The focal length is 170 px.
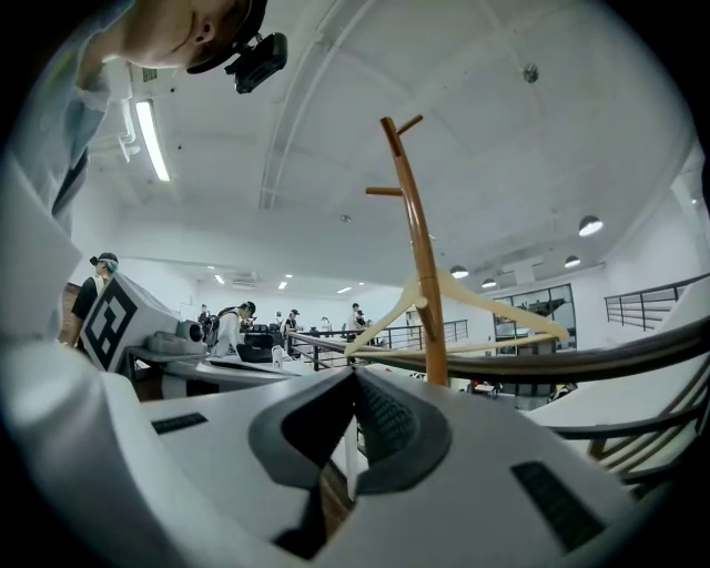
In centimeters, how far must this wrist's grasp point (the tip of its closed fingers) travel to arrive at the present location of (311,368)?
160.8

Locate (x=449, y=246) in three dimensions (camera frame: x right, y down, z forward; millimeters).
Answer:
(2638, -1105, 4443)

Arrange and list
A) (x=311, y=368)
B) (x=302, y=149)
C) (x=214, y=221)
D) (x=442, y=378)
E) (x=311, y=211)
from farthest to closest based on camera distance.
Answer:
1. (x=311, y=211)
2. (x=214, y=221)
3. (x=302, y=149)
4. (x=311, y=368)
5. (x=442, y=378)

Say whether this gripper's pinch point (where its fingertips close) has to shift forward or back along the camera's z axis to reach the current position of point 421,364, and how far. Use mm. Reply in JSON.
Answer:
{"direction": "forward", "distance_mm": 512}

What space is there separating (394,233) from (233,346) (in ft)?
13.628

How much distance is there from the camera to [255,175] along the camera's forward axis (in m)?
2.170

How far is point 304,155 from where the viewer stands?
2.078m

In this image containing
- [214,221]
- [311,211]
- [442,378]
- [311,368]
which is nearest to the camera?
[442,378]

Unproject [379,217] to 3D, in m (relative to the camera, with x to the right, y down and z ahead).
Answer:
(0.488, -1.554, 3.704)

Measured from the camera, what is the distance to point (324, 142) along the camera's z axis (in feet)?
6.284

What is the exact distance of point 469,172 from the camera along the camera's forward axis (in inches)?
91.16

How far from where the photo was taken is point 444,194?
2.876 metres

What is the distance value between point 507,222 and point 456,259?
1.919 m

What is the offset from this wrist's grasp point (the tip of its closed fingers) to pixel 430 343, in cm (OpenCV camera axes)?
(11.7, 3.7, 13.0)

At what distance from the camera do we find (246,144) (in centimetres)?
163.0

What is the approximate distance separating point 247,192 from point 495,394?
30.739 ft

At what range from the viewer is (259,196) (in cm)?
261.6

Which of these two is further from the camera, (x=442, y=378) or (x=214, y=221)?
(x=214, y=221)

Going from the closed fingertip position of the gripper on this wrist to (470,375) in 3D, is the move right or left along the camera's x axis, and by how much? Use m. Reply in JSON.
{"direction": "right", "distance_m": 0.378}

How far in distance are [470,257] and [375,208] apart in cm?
365.0

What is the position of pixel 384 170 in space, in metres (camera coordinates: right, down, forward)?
(0.430, -1.940, 2.486)

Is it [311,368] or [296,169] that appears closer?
[311,368]

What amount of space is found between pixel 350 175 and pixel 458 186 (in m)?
2.060

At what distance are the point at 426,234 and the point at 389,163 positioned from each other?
2.845 meters

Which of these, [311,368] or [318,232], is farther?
[318,232]

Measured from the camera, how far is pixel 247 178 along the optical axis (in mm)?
2167

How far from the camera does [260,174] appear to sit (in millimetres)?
2175
